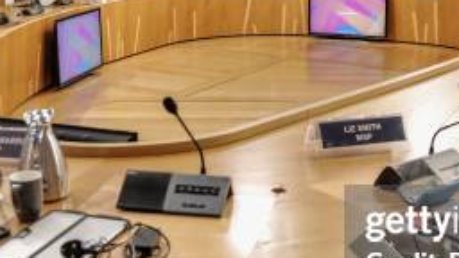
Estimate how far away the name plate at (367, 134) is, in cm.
231.2
